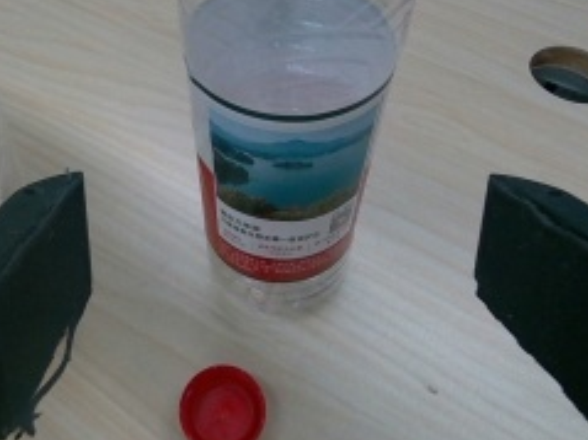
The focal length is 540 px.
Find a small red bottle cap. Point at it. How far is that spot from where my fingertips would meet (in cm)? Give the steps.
Where the fingertips would meet: at (277, 197), depth: about 11.2 cm
Small red bottle cap: at (222, 396), depth: about 21.4 cm
Ahead = object depth - fingertip depth = 21.4 - 11.2 = 10.2 cm
Right of the fingertips: about -1.4 cm
Down from the fingertips: about 8.6 cm
Distance = sqrt(ahead^2 + right^2 + down^2) = sqrt(10.2^2 + (-1.4)^2 + 8.6^2) = 13.4 cm
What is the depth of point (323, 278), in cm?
21.4
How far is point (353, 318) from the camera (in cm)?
23.4
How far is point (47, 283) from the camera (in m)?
0.08
